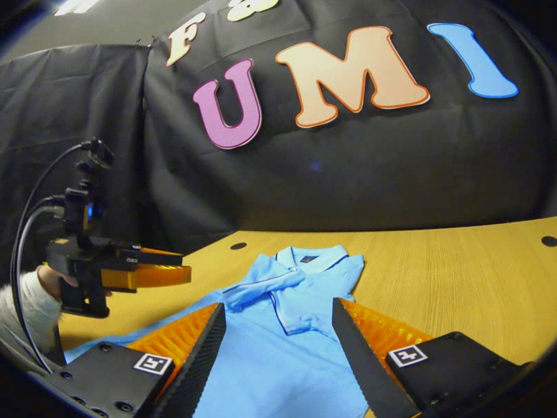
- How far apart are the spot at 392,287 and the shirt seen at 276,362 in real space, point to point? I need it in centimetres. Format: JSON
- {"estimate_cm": 22.6}
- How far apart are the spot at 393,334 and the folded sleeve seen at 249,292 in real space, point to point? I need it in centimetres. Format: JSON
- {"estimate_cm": 29.1}
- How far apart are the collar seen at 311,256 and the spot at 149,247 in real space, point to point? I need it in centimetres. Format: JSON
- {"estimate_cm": 80.0}
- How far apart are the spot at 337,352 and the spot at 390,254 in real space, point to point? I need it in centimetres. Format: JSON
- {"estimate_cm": 27.8}
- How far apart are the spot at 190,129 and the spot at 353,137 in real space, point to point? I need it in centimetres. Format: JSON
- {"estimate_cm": 60.1}
